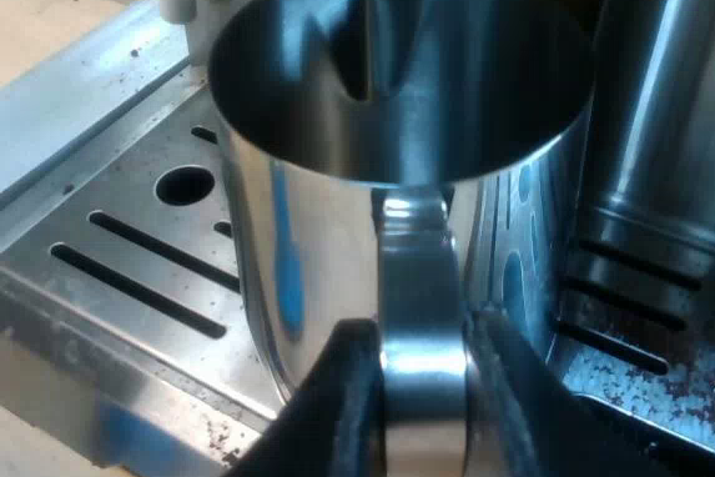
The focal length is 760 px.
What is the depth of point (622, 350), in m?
0.21
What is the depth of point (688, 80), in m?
0.21
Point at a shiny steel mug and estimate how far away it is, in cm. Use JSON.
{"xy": [401, 94], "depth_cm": 22.3}
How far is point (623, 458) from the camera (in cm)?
7.1
